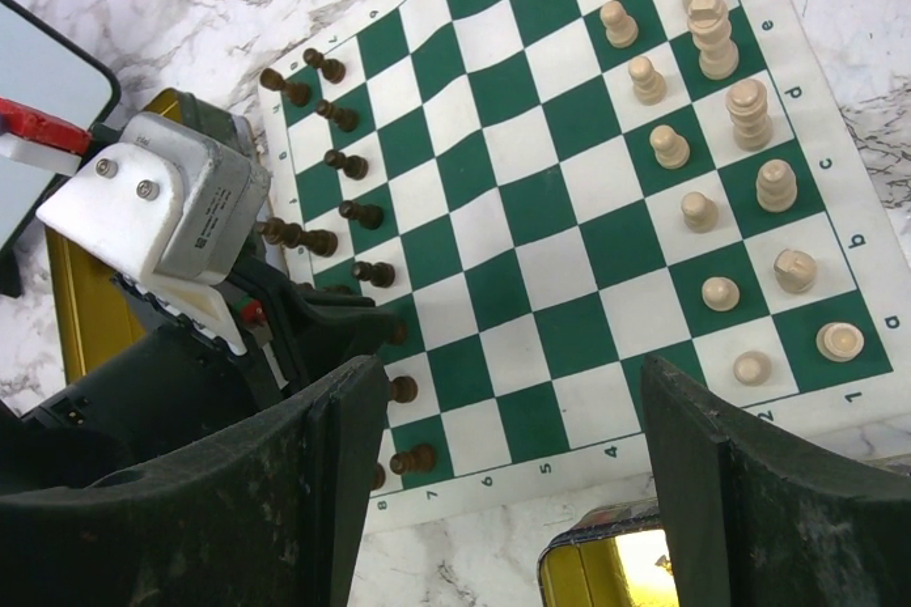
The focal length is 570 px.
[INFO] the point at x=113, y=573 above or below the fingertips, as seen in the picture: below
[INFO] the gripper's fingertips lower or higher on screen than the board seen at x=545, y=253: lower
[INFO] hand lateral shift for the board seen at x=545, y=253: 1.3 centimeters to the right
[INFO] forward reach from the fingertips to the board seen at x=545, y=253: 13.4 centimeters
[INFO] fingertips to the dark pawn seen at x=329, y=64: 31.1 centimeters
